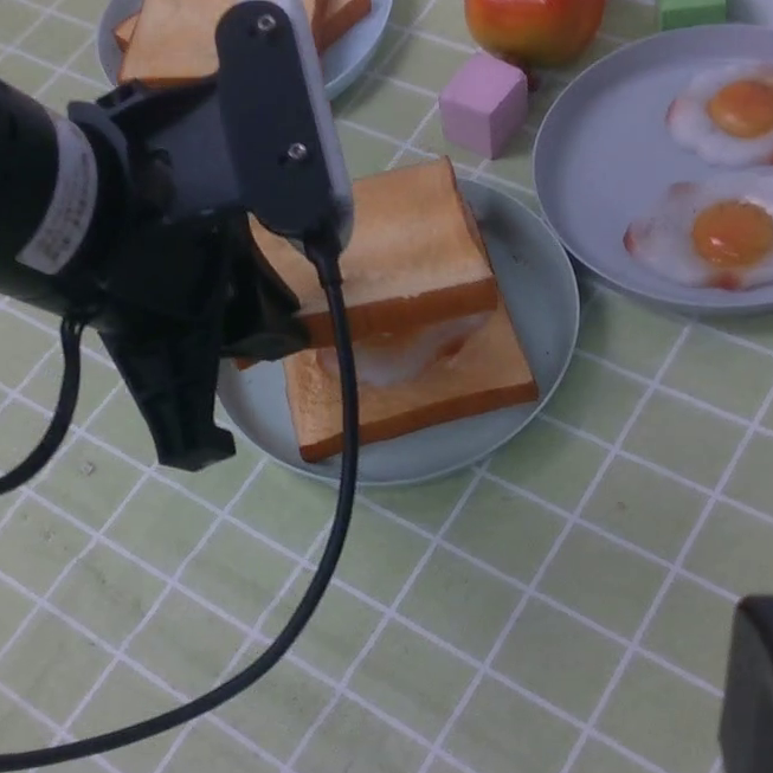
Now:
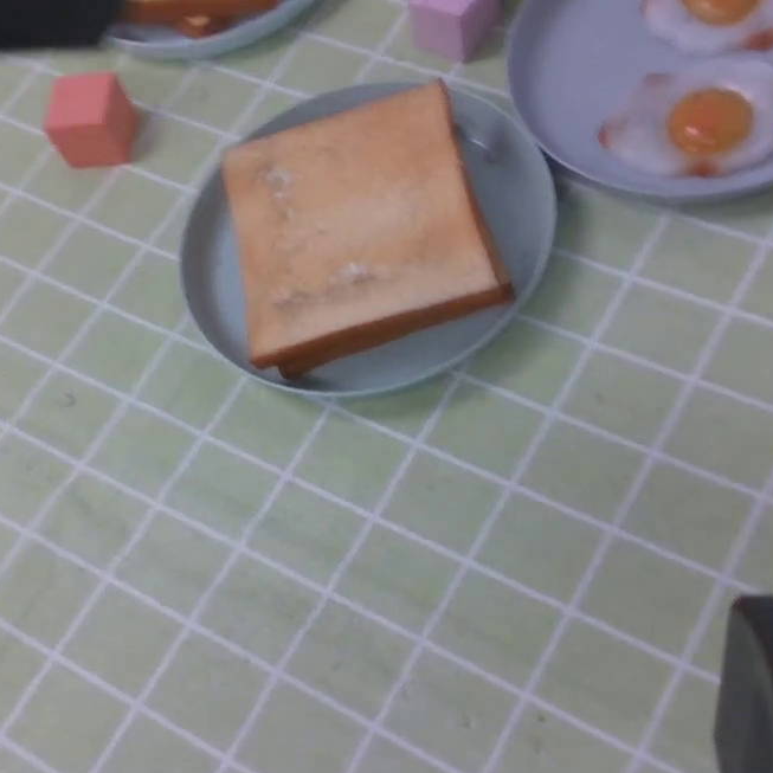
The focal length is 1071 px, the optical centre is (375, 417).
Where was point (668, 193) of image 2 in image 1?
[692, 302]
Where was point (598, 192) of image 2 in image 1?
[622, 296]
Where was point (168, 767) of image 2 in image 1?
out of view
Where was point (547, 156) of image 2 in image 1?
[572, 257]
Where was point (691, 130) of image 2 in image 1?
[716, 241]
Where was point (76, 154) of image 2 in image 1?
hidden
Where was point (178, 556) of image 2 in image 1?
[191, 637]
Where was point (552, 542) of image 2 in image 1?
[566, 650]
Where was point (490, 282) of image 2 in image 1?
[518, 385]
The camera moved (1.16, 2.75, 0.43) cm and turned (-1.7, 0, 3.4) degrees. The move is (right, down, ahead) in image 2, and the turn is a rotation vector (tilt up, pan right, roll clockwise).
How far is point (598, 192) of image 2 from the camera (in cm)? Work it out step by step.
Match in image 1: (622, 296)
Lens distortion: small
With the camera's turn undone = (622, 296) rotated by (1.7, 0, -3.4) degrees = (614, 249)
Parallax in y = 249 - 192 = 57 px
Pixels from centre = 249 - 417 = -168 px
Depth = (focal length · move down - pixels from centre · move ahead) / parallax = (1071 · 2.75 - (-168) · 0.43) / 57 = (2945.25 - (-72.24)) / 57 = 3017.49 / 57 = 52.9 cm
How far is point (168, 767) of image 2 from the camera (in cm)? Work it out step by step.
Match in image 1: out of view, so can't triangulate
Depth ≈ 45.5 cm
